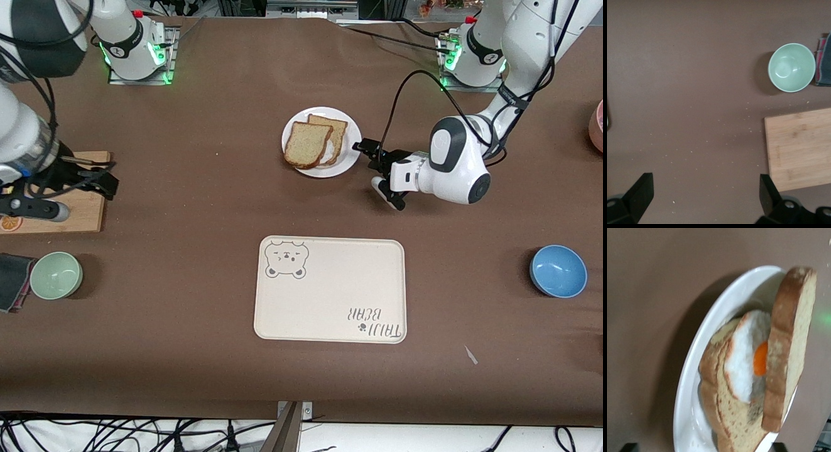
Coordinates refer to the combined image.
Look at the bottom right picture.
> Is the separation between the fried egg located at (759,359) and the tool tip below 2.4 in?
no
